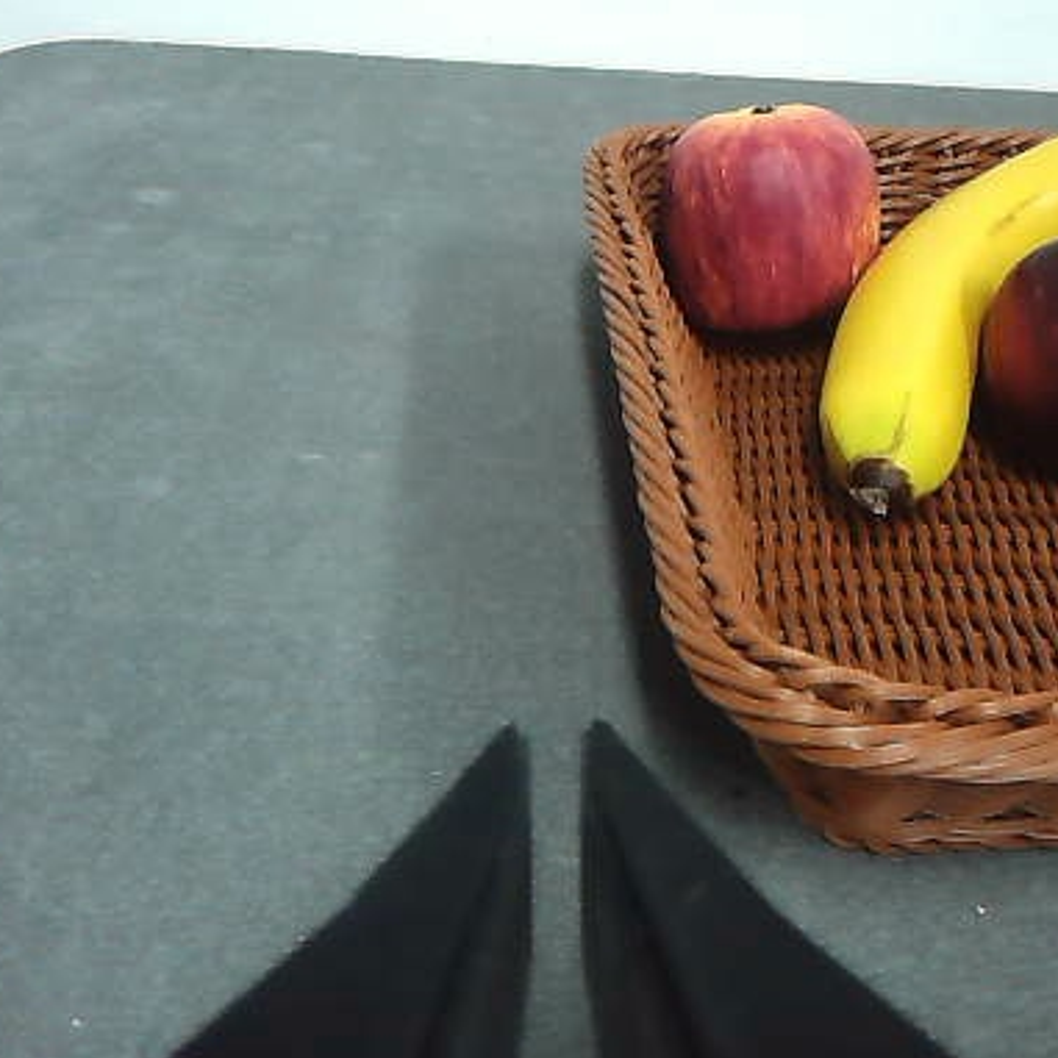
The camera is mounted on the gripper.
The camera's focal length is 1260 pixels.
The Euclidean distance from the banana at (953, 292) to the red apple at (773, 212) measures 2 inches.
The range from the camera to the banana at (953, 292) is 14 inches.
